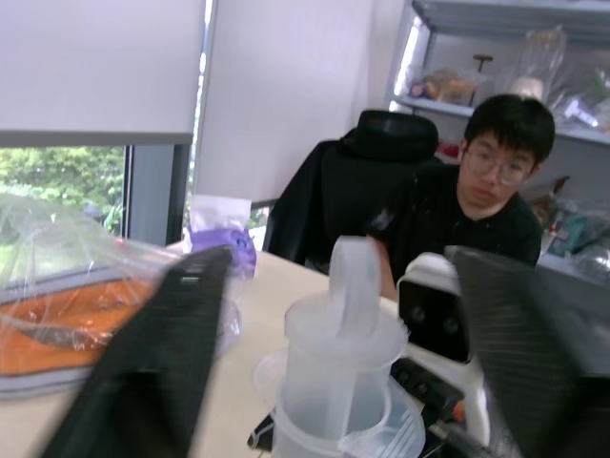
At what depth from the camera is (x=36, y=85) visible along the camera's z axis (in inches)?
23.69

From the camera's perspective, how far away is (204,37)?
844mm

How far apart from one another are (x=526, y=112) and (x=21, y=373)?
956 mm

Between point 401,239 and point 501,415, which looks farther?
point 401,239

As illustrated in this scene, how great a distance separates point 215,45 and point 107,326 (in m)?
0.771

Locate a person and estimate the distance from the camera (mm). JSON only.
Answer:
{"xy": [496, 181], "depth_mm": 846}

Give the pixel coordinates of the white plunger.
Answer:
[352,278]

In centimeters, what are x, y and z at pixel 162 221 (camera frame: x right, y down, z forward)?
(-38.8, -3.1, 101.9)

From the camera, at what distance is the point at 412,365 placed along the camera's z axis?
0.644ft

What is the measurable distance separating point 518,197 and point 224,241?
0.720m

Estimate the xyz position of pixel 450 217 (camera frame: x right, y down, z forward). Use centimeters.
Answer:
(35.9, -4.0, 92.6)

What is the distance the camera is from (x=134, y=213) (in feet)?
3.366

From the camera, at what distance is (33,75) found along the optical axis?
0.594 meters

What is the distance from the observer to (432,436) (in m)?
0.159

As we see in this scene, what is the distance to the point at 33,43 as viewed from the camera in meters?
0.579

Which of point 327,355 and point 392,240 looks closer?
point 327,355

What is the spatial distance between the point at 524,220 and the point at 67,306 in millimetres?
938

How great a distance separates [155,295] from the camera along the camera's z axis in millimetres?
74
